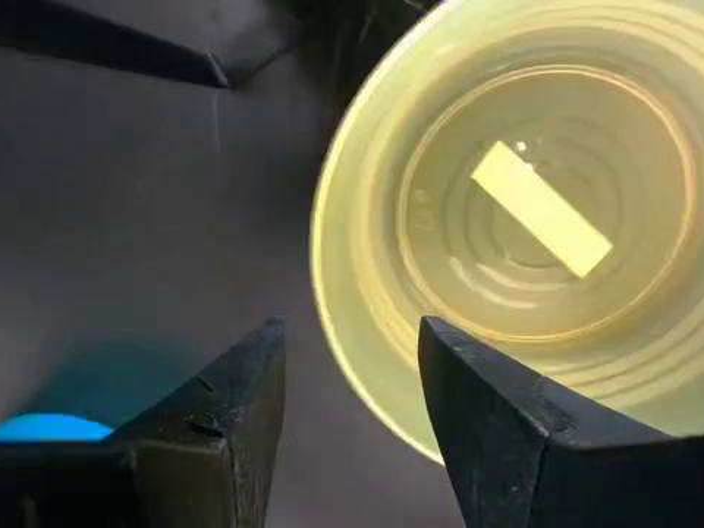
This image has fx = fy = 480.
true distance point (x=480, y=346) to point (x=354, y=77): 3.0 inches
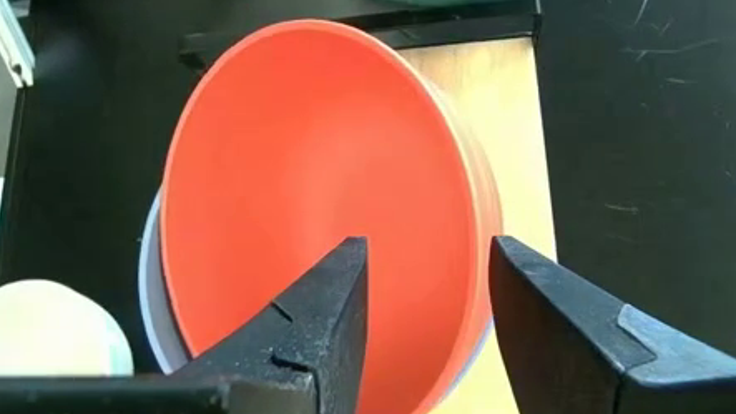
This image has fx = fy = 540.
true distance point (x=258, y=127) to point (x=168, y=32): 15.3 inches
